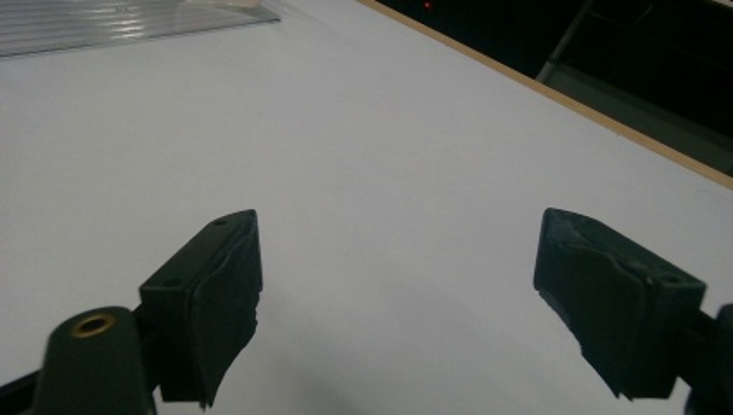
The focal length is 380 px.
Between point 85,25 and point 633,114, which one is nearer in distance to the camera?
point 85,25

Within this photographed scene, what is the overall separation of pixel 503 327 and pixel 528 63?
5.335 ft

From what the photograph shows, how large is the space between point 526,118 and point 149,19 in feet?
1.063

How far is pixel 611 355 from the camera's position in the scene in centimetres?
7.1

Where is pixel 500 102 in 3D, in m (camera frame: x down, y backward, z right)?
(-0.097, -0.348, 0.125)

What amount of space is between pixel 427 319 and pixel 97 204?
0.153m

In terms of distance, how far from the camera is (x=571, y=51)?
144.6 cm

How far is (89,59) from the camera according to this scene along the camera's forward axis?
236 millimetres

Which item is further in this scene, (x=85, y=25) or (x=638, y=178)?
(x=638, y=178)

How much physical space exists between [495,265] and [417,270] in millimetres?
46

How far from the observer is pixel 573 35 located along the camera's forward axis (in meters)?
1.387

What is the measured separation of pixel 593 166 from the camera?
0.995 ft

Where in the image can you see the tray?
(104,21)

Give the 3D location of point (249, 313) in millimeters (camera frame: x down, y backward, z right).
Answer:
(24, -83, -26)

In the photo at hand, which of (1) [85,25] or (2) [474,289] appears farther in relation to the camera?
(1) [85,25]

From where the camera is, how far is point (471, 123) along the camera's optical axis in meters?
0.305

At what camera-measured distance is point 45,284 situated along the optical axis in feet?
0.440

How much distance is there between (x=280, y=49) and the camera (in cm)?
31.5
